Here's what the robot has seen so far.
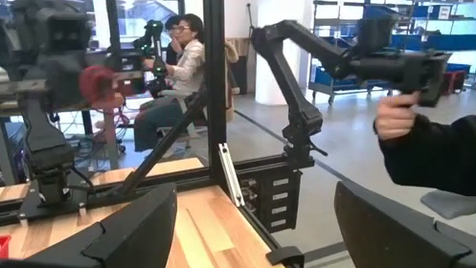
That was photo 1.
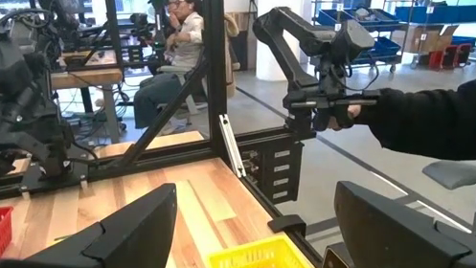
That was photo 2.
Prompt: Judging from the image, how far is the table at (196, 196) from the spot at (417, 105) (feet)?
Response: 1.4

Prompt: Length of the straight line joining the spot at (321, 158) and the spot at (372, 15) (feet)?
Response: 10.4

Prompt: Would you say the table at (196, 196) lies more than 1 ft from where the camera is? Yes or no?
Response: Yes.

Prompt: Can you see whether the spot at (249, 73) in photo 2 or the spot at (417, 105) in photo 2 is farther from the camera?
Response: spot at (249, 73) in photo 2

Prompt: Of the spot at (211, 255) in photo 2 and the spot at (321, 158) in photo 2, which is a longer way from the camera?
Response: spot at (321, 158) in photo 2

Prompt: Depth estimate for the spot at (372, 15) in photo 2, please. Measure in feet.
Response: 15.5

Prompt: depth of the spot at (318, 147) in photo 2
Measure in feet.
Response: 9.3

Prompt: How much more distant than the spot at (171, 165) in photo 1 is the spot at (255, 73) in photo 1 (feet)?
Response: 12.9

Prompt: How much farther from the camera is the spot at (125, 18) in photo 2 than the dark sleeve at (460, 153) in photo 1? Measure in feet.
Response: 5.5

